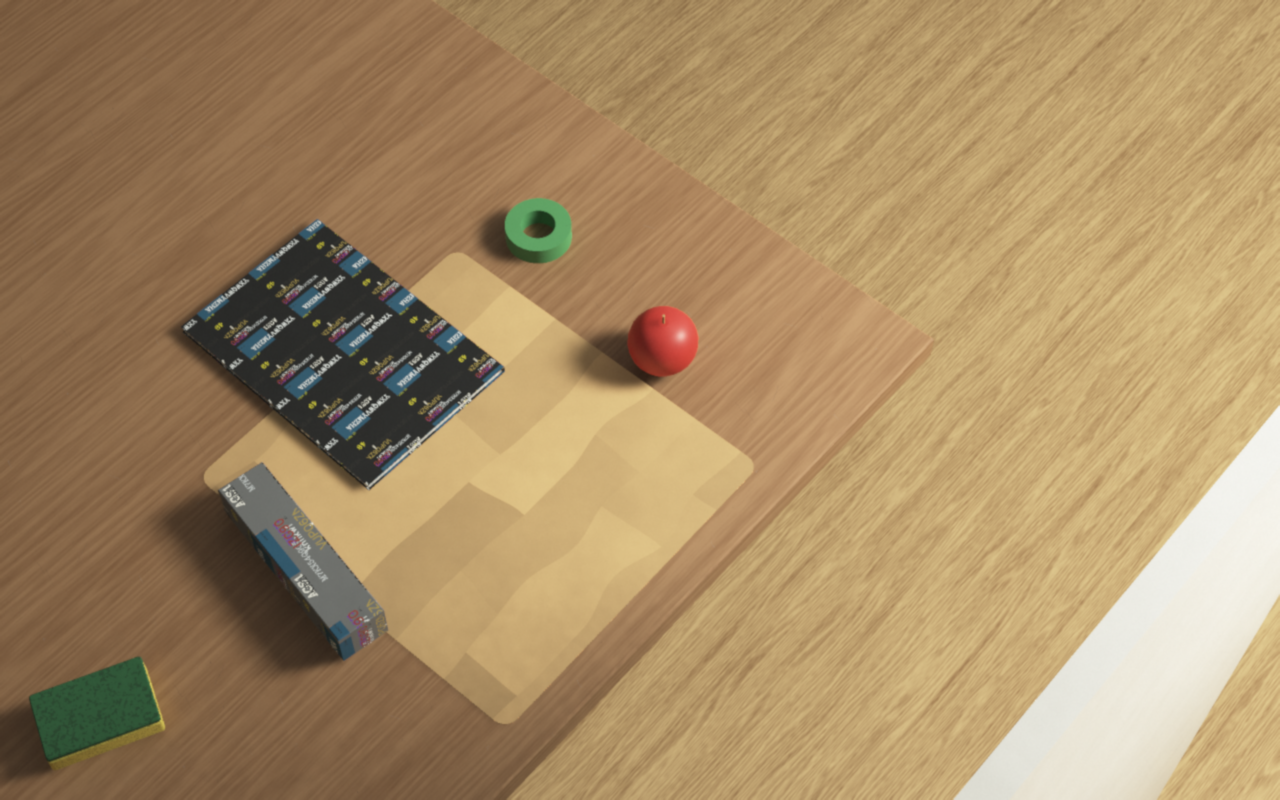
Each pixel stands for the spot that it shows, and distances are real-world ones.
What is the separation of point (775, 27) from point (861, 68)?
153 mm

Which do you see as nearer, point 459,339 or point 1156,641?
point 1156,641

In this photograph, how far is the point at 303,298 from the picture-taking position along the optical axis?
5.935ft

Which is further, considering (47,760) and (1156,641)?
(47,760)

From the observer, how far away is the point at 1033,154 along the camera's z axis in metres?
3.007

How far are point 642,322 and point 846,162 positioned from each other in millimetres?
1317

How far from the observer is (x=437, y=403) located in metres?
1.750

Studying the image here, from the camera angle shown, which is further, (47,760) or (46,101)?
(46,101)

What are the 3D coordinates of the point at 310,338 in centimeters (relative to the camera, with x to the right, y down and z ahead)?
(-29.1, -5.4, 178.6)

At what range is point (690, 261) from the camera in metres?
1.847

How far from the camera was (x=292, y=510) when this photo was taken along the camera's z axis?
165.9cm

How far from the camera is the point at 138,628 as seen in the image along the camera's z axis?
1.643 metres

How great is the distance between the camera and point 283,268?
182.7cm

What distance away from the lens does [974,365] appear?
9.195ft

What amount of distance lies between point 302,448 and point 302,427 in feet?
0.059

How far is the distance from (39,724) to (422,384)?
1.404ft

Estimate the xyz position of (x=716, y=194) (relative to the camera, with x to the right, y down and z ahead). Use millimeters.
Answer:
(71, -192, 1889)
